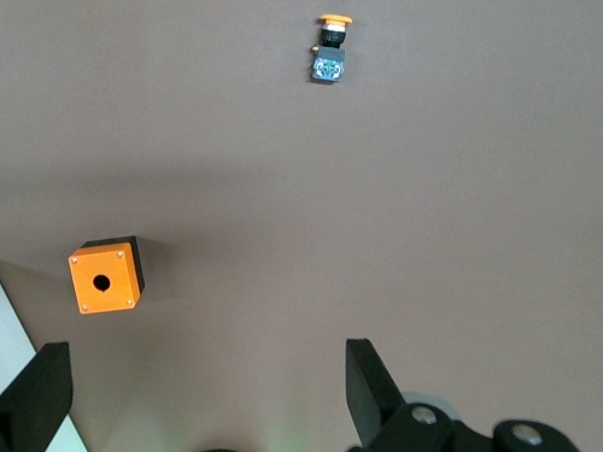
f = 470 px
Query: State the lateral offset of the orange box @ (106, 273) with respect to the gripper tips. Report lengths in centimeters.
Result: left: 15.1 centimetres
Query: How much does the wrist need to advance for the fingertips to be even with the orange box @ (106, 273) in centimeters?
Result: 40.9 centimetres
